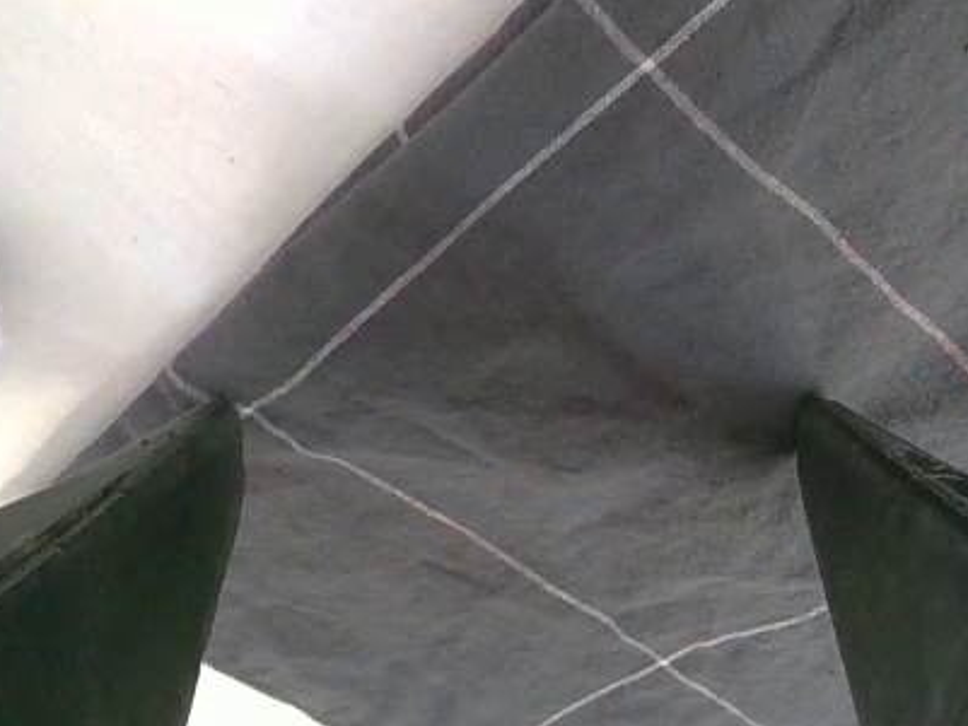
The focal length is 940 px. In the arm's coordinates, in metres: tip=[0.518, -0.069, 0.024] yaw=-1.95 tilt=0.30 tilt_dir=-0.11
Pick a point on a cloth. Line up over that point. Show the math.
Cloth: pixel (896, 116)
Where the gripper would land: (517, 422)
Gap right in the picture ~ 0.049 m
Gap up in the picture ~ 0.054 m
Picture right, in the arm's axes = (cos(yaw), sin(yaw)) = (cos(-1.95), sin(-1.95)) = (-0.370, -0.929)
Picture up, in the arm's axes = (-sin(yaw), cos(yaw)) = (0.929, -0.370)
Move = gap right * picture right + gap up * picture up = 0.049 * (-0.370, -0.929) + 0.054 * (0.929, -0.370) = (0.032, -0.066) m
Goal = tip + move = (0.518, -0.069) + (0.032, -0.066) = (0.550, -0.135) m
Distance to move = sqrt(0.032**2 + (-0.066)**2) = 0.073 m
Lined up before moving (within 0.02 m)? 0.073 >= 0.02, so no
